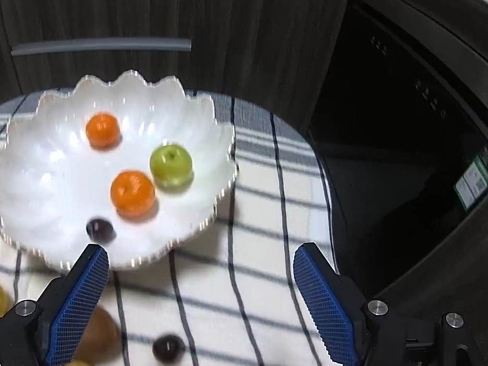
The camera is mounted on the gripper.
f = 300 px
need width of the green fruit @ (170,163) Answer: 4.7cm
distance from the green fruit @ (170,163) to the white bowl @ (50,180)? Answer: 15.9cm
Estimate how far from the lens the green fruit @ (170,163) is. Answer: 31.8cm
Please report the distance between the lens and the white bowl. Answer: 33.9cm
